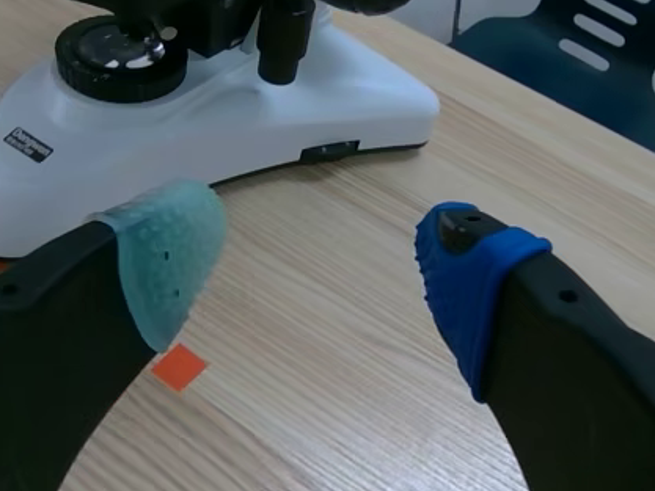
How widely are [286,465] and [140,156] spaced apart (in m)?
0.166

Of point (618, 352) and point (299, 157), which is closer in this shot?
point (618, 352)

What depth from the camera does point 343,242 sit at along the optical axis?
37.8cm

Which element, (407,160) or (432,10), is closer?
(407,160)

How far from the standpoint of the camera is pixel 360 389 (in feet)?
1.043

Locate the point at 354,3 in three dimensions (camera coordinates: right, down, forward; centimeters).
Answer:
(1.5, -13.6, 33.7)

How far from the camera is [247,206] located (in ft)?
1.252

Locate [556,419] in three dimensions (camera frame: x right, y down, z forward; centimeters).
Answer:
(2.7, 2.0, 7.2)

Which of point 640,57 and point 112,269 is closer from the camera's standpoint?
point 112,269

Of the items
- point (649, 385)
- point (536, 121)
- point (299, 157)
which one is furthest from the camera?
point (536, 121)

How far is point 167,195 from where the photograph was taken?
99mm

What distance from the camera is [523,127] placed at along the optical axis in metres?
0.493

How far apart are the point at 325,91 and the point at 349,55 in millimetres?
42

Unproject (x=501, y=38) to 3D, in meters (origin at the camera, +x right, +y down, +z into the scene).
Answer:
(0.357, -0.425, 1.217)

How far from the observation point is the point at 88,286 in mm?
81

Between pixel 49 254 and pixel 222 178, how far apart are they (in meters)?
0.291

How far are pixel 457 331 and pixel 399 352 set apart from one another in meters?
0.247

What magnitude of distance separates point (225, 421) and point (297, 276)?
0.307 ft

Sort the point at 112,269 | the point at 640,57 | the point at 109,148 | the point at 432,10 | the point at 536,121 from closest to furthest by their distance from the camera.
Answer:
1. the point at 112,269
2. the point at 109,148
3. the point at 536,121
4. the point at 640,57
5. the point at 432,10

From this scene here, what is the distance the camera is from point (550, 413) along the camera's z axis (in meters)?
0.073

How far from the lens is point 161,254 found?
0.095 metres

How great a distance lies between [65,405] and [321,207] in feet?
1.045

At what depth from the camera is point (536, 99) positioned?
0.522 metres
